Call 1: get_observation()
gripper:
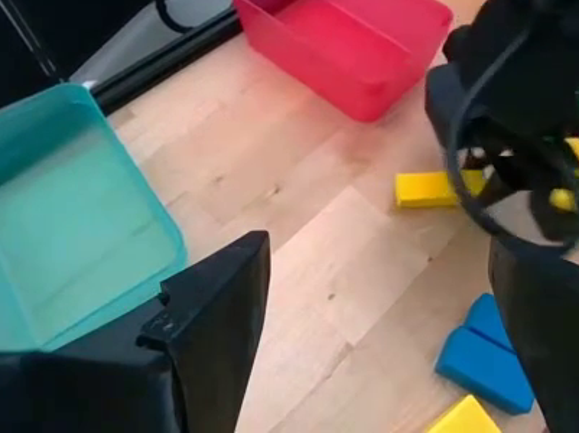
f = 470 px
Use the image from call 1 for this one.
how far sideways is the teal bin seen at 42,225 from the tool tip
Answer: 24.3 cm to the left
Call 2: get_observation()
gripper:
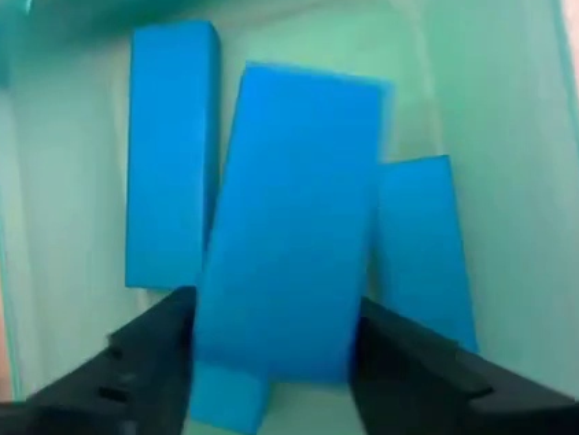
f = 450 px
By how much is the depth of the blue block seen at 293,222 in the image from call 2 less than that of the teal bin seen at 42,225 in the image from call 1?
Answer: 28.6 cm
